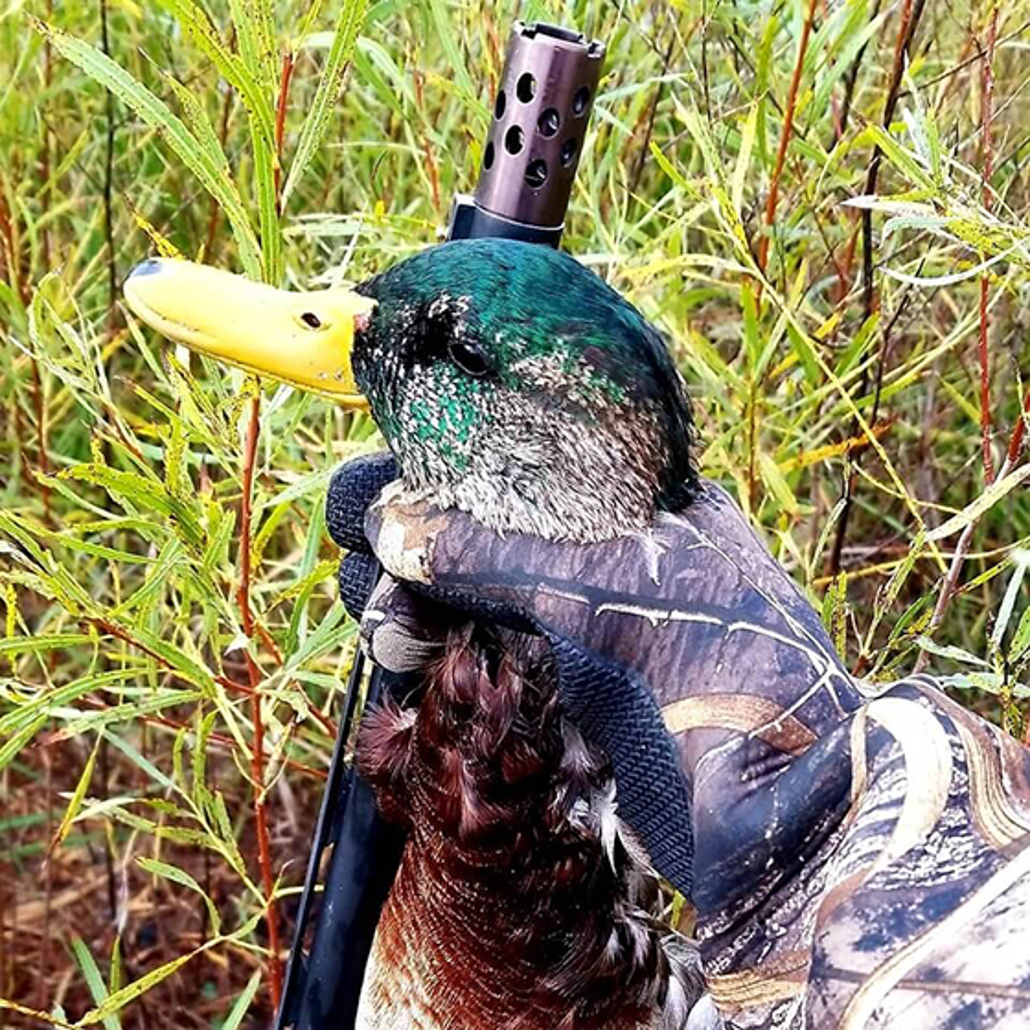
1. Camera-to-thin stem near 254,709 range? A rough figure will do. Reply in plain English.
72 cm or so.
